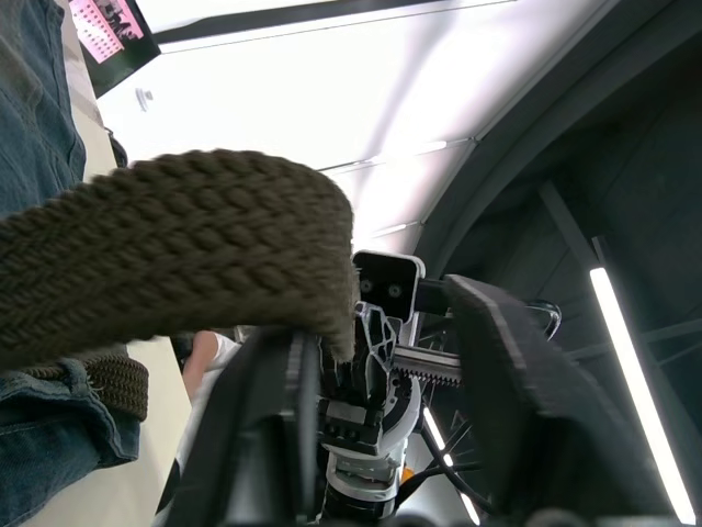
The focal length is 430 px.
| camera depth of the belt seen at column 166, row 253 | 7.4 cm |
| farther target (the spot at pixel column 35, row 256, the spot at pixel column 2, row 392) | The spot at pixel column 2, row 392 |
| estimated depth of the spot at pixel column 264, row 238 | 7.4 cm |
